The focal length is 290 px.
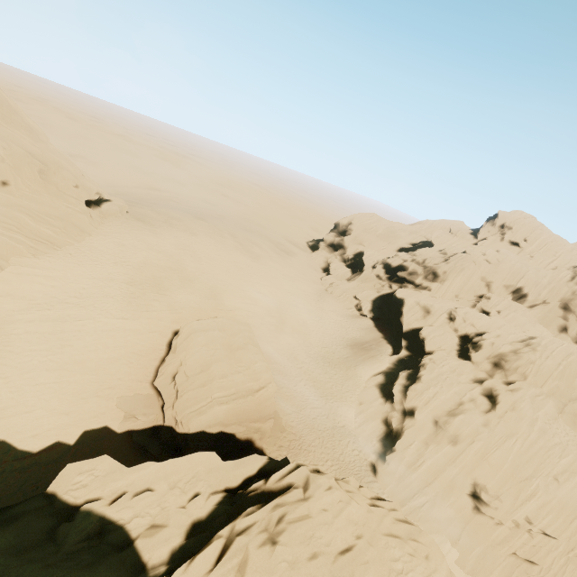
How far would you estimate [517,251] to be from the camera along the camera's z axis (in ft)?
165

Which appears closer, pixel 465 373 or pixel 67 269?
pixel 67 269

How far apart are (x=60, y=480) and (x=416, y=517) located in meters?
23.4

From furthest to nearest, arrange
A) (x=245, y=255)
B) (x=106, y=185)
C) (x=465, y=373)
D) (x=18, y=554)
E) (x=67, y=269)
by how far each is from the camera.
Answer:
(x=106, y=185), (x=245, y=255), (x=465, y=373), (x=67, y=269), (x=18, y=554)

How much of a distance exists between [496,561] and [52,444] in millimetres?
30981

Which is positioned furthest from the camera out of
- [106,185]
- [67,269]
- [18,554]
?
[106,185]

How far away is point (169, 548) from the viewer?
863cm

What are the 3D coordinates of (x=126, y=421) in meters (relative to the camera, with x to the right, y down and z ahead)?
(-10.77, 8.85, 19.20)

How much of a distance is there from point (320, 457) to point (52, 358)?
21182 mm

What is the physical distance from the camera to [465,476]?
22.7 m

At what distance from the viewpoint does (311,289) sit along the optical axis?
51.8 metres

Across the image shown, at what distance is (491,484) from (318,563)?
21.3 m

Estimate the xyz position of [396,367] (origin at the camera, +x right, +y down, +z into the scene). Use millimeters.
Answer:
(13047, 9553, 34938)

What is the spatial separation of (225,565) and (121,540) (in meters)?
3.59

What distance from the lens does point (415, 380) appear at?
30.2 metres

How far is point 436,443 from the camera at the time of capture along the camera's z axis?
78.1 ft

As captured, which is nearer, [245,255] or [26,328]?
[26,328]

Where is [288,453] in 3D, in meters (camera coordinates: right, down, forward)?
(-0.04, 13.31, 23.20)

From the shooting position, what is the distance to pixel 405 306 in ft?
144

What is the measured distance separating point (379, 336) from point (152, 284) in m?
31.4

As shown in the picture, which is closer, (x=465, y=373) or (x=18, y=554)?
(x=18, y=554)

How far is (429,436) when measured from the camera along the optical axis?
24.5m

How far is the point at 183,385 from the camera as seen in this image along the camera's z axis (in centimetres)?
2005
